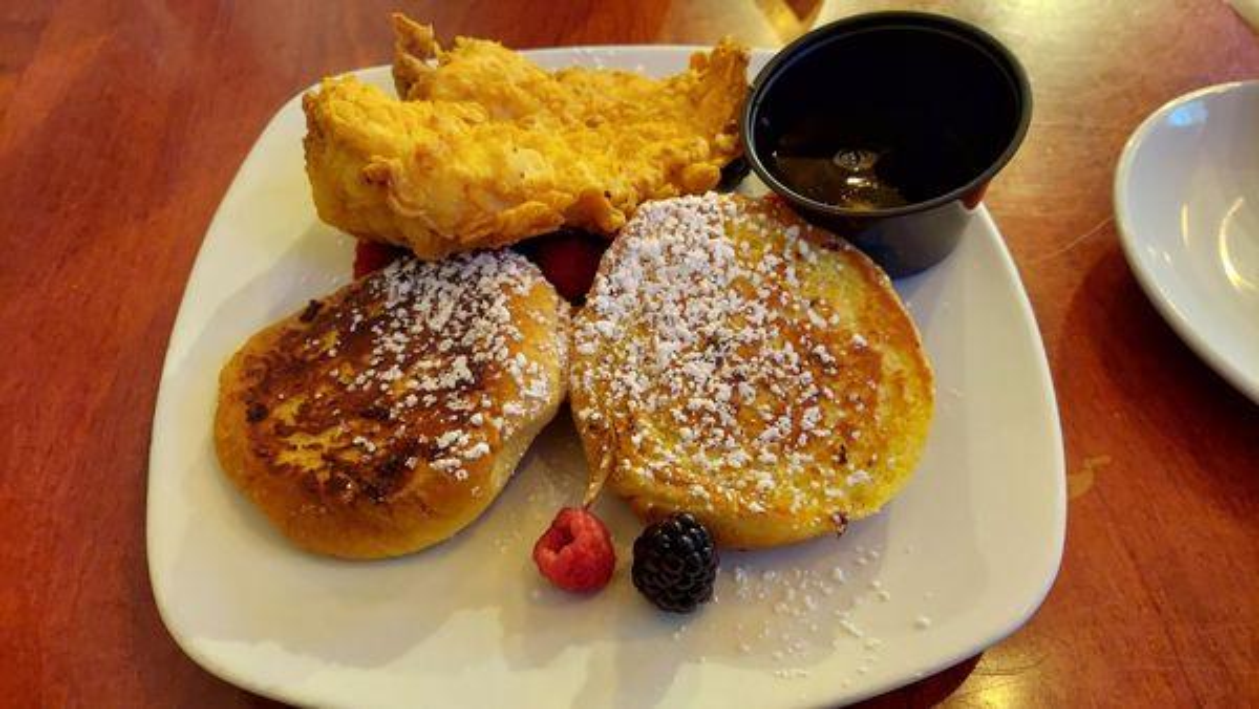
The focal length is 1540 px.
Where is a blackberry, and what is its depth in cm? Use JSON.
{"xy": [676, 563], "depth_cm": 36.1}
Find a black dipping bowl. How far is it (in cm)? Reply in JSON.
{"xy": [894, 118], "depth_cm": 45.2}
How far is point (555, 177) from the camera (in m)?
0.411
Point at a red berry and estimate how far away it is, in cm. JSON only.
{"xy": [575, 552], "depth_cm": 37.2}
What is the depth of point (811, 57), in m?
0.446
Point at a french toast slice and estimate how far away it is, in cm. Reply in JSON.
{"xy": [748, 374], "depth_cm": 39.8}
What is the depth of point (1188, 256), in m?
0.457
